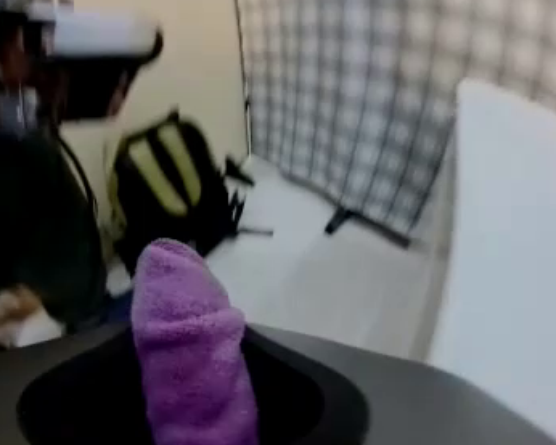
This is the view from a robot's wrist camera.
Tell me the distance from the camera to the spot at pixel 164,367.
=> 67 mm.
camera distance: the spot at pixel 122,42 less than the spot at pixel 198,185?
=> Yes.
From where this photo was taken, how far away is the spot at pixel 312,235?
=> 801 mm.
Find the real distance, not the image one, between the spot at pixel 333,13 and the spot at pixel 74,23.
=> 640 mm.
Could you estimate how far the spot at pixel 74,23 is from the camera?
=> 91 mm.
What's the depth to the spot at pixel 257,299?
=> 627 mm.
